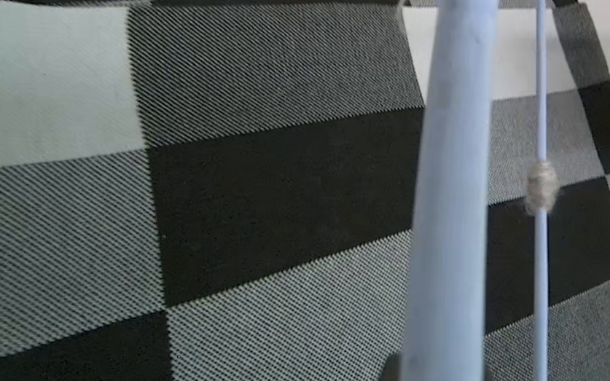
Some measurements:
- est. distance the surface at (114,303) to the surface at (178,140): 3.0 inches
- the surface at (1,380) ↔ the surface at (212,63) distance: 6.2 inches
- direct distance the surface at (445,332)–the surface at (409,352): 0.2 inches
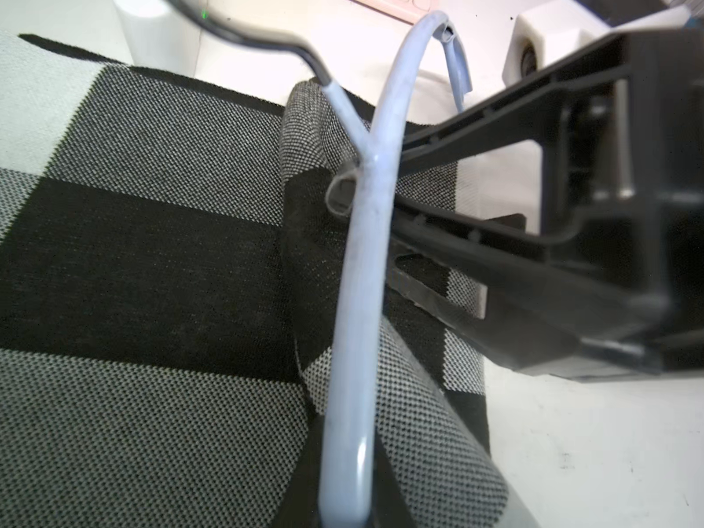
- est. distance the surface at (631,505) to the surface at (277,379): 8.0 inches
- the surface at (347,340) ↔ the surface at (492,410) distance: 5.3 inches
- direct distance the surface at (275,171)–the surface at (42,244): 4.4 inches
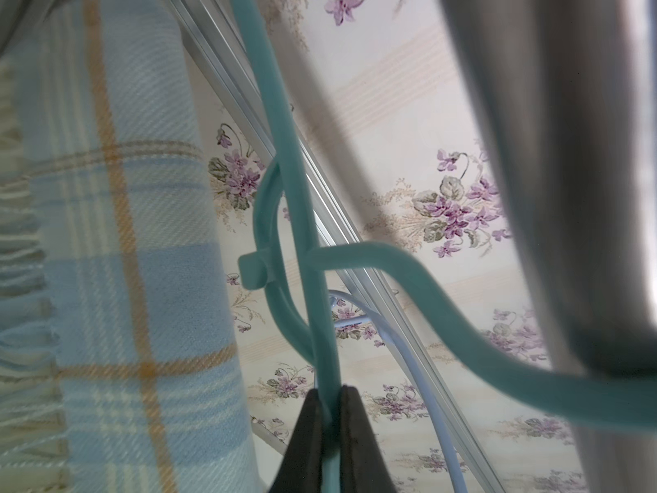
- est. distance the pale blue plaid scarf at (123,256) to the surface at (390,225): 9.6 inches
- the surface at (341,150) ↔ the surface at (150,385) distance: 8.7 inches
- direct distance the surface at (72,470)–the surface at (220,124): 9.8 inches
